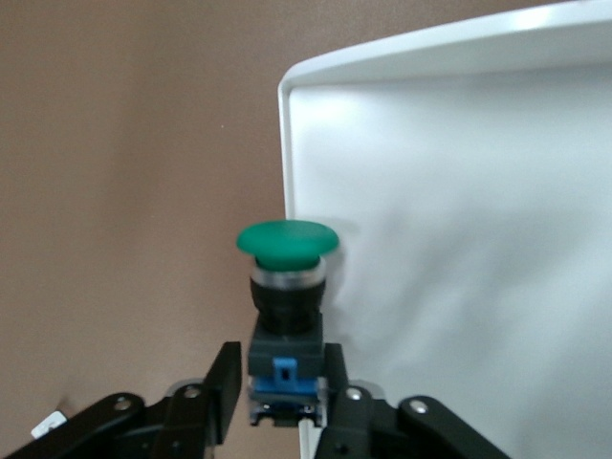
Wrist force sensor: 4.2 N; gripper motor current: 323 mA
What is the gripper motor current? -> 323 mA
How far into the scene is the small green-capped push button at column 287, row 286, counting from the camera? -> 13.0 cm, roughly.
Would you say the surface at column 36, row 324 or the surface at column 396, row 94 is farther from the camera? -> The surface at column 36, row 324 sits farther back.
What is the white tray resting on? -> The white tray is resting on a brown surface.
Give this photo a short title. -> Gripper holding a green push button
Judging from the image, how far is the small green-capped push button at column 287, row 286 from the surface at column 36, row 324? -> About 32.2 cm.
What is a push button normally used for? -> It is pressed by hand to switch or trigger something in an electrical circuit.
